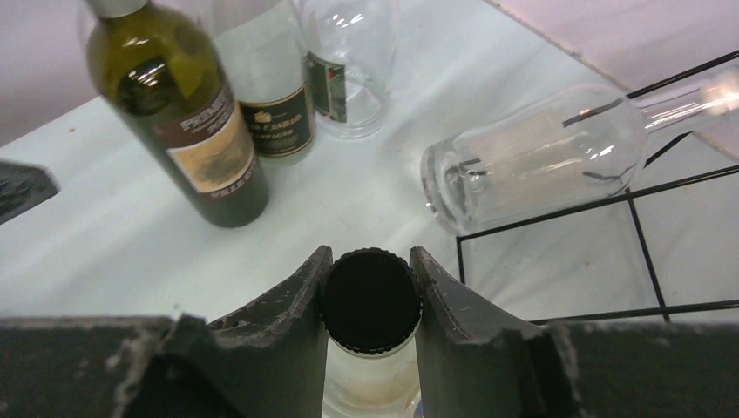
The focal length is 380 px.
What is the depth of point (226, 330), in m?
0.070
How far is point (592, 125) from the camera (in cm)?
27.2
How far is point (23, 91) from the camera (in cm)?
42.6
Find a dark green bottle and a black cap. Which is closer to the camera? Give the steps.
Dark green bottle: at (158, 76), depth: about 20.6 cm
Black cap: at (370, 295), depth: about 10.4 cm
Compare the depths: 10.4 < 20.6
Closer: black cap
